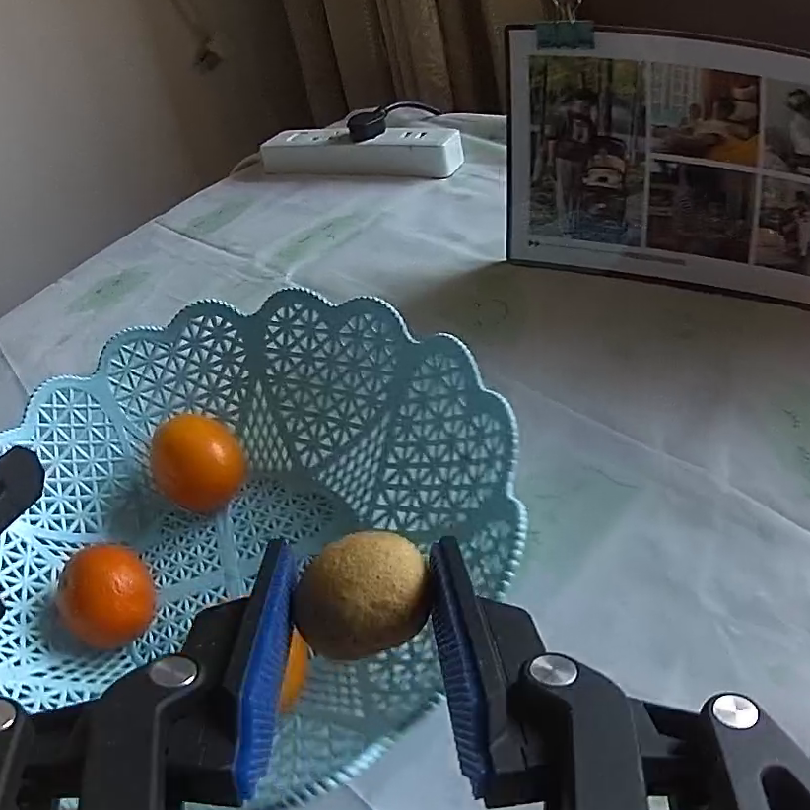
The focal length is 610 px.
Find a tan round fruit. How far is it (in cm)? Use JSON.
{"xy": [359, 603], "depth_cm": 10.4}
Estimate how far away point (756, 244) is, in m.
0.275
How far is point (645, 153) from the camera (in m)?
0.286
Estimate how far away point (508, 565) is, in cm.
14.5
